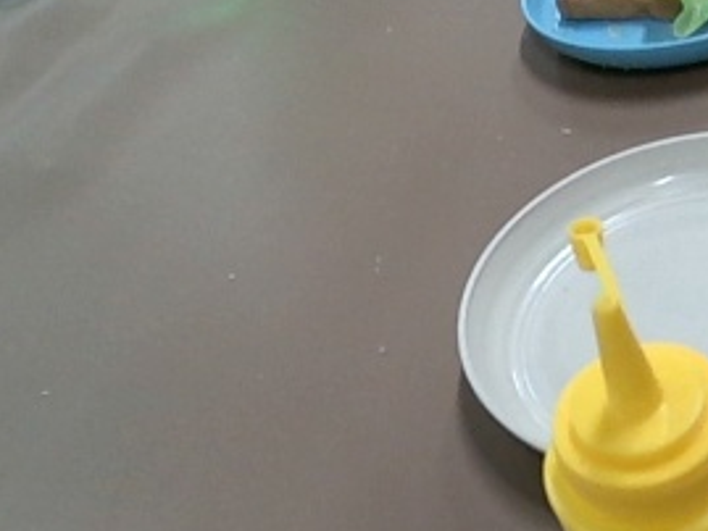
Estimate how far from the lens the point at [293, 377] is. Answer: Somewhere near 19.1 inches.
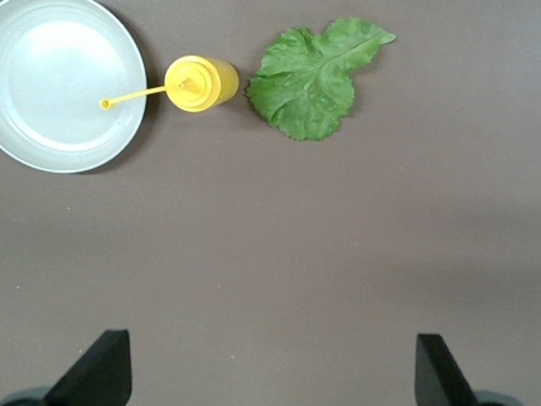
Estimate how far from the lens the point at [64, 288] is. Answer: Somewhere near 24.8 inches.
